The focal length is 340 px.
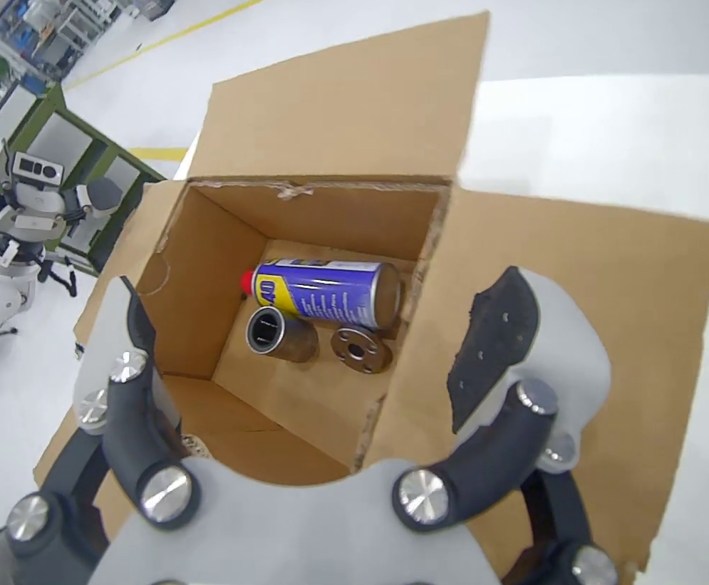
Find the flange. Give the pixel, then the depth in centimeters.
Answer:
(360, 351), 35.5 centimeters

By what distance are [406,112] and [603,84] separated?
26.7 centimetres

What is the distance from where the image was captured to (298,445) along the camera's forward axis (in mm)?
354

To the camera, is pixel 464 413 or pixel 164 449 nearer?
pixel 164 449

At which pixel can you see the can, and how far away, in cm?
(323, 292), 34.3 cm

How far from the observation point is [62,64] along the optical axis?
3.74m

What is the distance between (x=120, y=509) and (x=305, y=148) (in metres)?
0.31

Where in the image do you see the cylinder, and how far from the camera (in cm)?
[281, 335], 34.3 cm

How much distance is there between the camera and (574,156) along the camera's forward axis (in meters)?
0.34

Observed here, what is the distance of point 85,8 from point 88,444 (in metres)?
6.01

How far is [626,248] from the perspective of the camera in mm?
160

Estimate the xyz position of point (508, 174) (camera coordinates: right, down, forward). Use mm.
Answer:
(162, -124, 366)

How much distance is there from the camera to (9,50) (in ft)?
10.79

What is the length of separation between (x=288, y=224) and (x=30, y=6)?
588.2 centimetres

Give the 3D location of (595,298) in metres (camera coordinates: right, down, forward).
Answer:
(0.108, 0.003, 0.161)

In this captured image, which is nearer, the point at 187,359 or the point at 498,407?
the point at 498,407

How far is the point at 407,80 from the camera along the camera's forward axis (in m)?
0.23

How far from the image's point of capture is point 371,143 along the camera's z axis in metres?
0.24

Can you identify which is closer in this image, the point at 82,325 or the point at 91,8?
the point at 82,325

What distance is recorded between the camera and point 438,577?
0.05m
